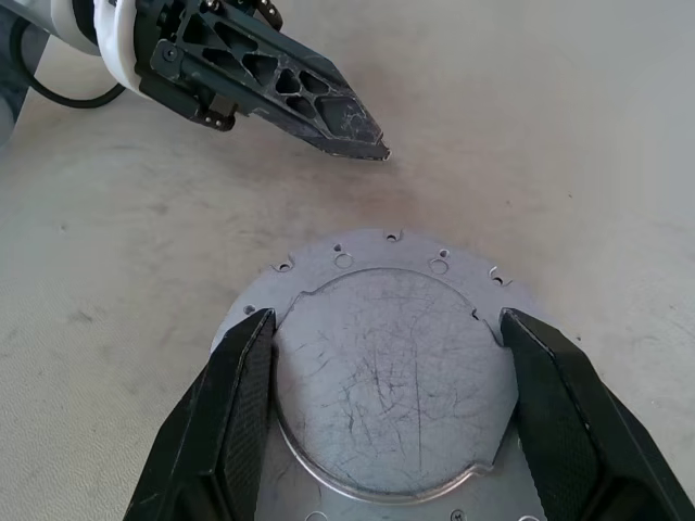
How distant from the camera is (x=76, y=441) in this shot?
11.9cm

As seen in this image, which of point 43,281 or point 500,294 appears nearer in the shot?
point 500,294

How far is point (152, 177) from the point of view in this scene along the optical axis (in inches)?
7.29

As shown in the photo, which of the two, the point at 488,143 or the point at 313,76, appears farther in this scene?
the point at 488,143

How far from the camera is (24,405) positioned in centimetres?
12.7

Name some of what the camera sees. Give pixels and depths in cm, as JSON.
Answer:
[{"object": "lid", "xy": [391, 380], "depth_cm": 9.5}]

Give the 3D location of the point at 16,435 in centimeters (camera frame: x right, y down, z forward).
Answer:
(-9.3, 5.1, 12.2)

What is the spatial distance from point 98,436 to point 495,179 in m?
0.158

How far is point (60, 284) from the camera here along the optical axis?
0.511 ft

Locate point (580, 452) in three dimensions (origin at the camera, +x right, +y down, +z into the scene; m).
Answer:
(0.038, 0.031, 0.068)

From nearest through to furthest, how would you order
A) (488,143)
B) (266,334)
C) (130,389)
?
(266,334)
(130,389)
(488,143)

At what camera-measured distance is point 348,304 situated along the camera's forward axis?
10.6 centimetres

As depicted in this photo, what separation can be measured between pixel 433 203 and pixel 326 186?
0.042 m

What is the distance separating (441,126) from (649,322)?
10.8 centimetres

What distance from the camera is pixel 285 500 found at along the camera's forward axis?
85 millimetres

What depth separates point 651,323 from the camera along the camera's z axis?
0.126 m

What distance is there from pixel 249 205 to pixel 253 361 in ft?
0.308

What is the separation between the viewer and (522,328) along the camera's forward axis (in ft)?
0.302
